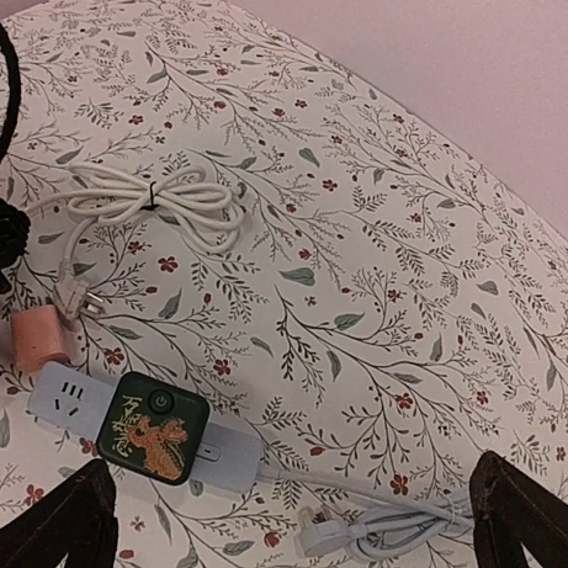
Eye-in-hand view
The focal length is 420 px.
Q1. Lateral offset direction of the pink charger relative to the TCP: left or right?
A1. Left.

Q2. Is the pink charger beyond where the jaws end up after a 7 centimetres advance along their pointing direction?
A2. Yes.

